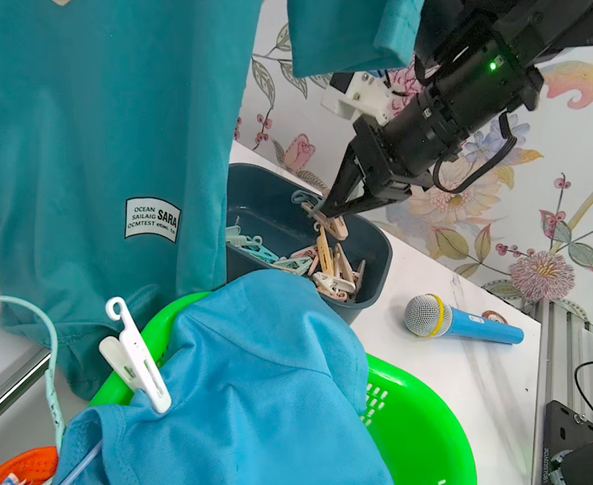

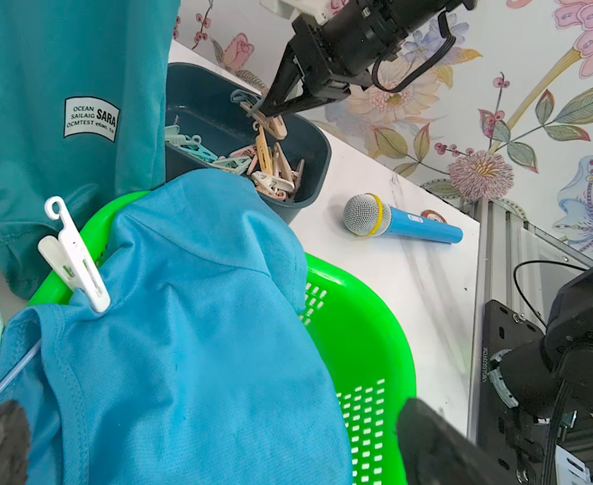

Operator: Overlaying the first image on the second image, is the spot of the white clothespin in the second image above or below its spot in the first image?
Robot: above
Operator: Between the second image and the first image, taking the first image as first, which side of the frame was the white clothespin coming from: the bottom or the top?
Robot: the bottom
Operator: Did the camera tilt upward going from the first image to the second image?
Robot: no
